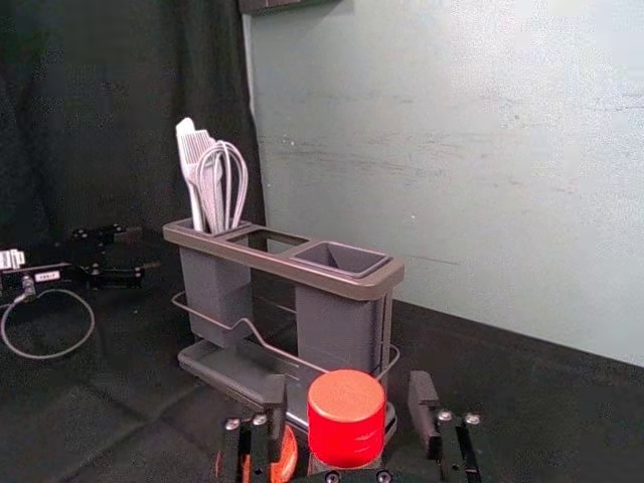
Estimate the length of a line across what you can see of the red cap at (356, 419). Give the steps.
True size ≈ 2.9 cm
Opposite edges: (307, 419), (385, 419)
Size in pixels = 385 − 307 = 78 px
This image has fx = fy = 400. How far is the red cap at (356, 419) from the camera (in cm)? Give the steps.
Depth = focal length × true size ÷ size in pixels = 400 × 2.9 ÷ 78 = 14.9 cm
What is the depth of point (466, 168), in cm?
76.0
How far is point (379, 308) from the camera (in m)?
0.297
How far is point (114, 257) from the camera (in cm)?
75.4
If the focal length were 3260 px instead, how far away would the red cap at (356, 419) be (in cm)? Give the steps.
Depth = focal length × true size ÷ size in pixels = 3260 × 2.9 ÷ 78 = 121.2 cm
